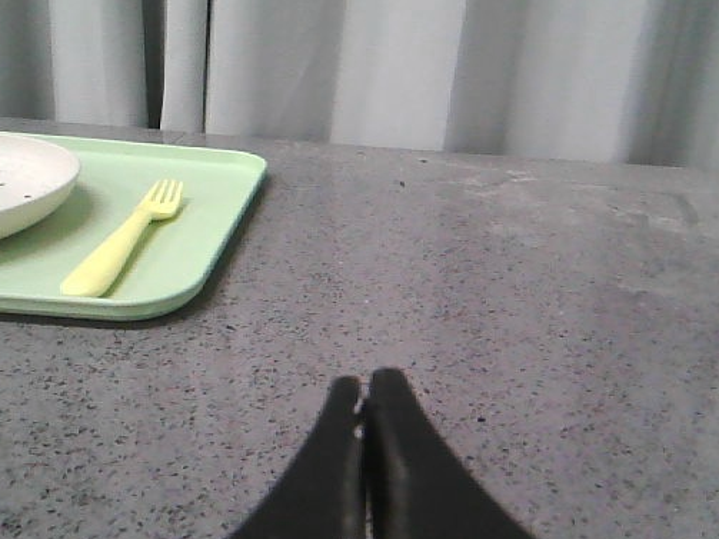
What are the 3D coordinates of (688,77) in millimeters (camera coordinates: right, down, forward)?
(302, -176, 642)

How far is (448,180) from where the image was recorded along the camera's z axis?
0.57 meters

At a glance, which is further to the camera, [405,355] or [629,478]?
[405,355]

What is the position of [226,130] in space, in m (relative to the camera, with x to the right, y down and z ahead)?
(-0.126, -0.131, 0.662)

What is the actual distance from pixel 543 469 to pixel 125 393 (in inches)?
6.29

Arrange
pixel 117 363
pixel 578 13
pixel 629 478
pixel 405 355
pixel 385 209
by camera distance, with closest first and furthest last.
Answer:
pixel 629 478, pixel 117 363, pixel 405 355, pixel 385 209, pixel 578 13

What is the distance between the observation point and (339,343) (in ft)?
1.06

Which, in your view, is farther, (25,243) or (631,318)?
(25,243)

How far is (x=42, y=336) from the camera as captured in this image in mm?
313

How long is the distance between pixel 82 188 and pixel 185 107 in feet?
0.64

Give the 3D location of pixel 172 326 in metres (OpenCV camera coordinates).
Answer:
(-0.087, 0.026, 0.328)

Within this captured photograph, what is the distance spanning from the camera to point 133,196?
1.578ft

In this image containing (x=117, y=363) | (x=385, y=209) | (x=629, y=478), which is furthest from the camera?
(x=385, y=209)

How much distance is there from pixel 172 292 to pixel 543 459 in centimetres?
17.8

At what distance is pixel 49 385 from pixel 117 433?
0.04 metres

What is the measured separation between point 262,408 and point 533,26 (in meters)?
0.47

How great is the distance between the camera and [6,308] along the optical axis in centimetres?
31.9

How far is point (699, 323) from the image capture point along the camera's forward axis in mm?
366

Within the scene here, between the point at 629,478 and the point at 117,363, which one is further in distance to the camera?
the point at 117,363

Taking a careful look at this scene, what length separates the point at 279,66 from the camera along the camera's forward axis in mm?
637

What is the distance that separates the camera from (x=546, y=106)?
25.28 inches

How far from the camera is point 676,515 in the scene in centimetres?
23.8

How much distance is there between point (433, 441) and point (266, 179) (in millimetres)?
466
